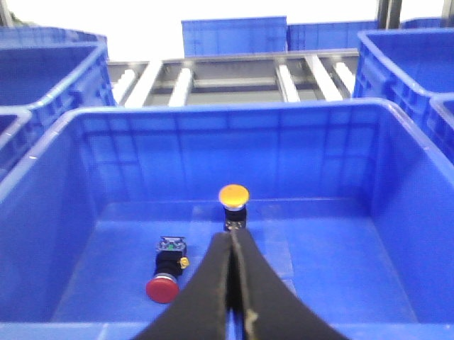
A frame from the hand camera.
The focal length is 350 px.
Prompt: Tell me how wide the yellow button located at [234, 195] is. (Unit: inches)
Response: 1.5 inches

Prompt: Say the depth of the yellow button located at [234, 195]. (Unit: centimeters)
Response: 44.4 centimeters

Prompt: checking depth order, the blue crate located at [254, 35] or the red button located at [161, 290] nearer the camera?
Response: the red button

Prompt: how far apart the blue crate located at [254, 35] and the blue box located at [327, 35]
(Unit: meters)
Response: 0.511 meters

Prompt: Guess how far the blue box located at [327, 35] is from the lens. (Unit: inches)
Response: 69.1 inches

